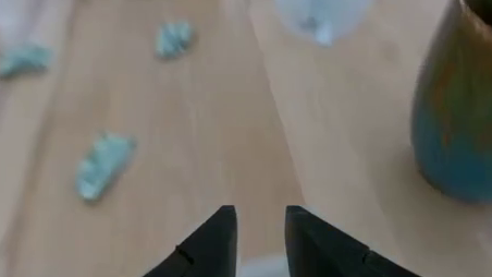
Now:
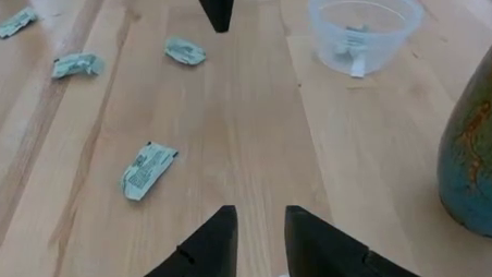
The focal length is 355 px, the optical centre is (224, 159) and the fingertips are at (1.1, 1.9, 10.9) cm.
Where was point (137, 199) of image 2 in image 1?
[93, 197]
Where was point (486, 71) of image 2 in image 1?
[451, 22]
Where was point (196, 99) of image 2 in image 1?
[152, 84]
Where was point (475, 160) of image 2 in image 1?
[448, 121]
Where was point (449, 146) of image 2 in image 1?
[420, 108]
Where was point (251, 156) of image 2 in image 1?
[214, 140]
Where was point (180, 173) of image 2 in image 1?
[138, 166]
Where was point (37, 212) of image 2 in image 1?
out of view
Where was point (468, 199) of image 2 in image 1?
[445, 163]
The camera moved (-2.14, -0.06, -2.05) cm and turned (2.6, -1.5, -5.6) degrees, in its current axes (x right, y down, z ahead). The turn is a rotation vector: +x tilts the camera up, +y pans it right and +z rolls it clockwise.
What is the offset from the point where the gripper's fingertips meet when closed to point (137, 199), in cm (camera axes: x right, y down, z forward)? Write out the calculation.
Match in image 1: (93, 197)
Lens distortion: small
Corrected for the turn = (93, 197) rotated by (-2.6, 1.5, 5.6) degrees = (99, 200)
Disparity in x = 99 - 137 = -38 px
Pixels from centre = 99 - 224 = -125 px
Depth = (focal length · move right - pixels from centre · move ahead) / disparity = (355 · (-2.14) - (-125) · (-2.05)) / (-38) = (-759.7 - 256.25) / (-38) = -1015.95 / (-38) = 26.7 cm
Right of the camera = (x - centre x) · depth / focal length = (137 - 224) · 26.7 / 355 = -6.5 cm
Down from the camera = (y - centre y) · depth / focal length = (199 - 159) · 26.7 / 355 = 3.0 cm
Offset = (right, down, depth) - fingertips = (-6.5, 3.0, 26.7) - (1.1, 1.9, 10.9) = (-7.6, 1.1, 15.8) cm
Is that point where the fingertips would close? no
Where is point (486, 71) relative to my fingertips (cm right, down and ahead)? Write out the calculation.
Match in image 1: (451, 22)
Lens distortion: small
Corrected for the turn = (451, 22) rotated by (-2.6, 1.5, 5.6) degrees = (472, 61)
Disparity in x = 472 - 486 = -14 px
Pixels from centre = 472 - 224 = 248 px
Depth = (focal length · move right - pixels from centre · move ahead) / disparity = (355 · (-2.14) - 248 · (-2.05)) / (-14) = (-759.7 - (-508.4)) / (-14) = -251.3 / (-14) = 17.9 cm
Right of the camera = (x - centre x) · depth / focal length = (486 - 224) · 17.9 / 355 = 13.2 cm
Down from the camera = (y - centre y) · depth / focal length = (71 - 159) · 17.9 / 355 = -4.4 cm
Offset = (right, down, depth) - fingertips = (13.2, -4.4, 17.9) - (1.1, 1.9, 10.9) = (12.1, -6.3, 7.0) cm
Is that point where the fingertips would close? no
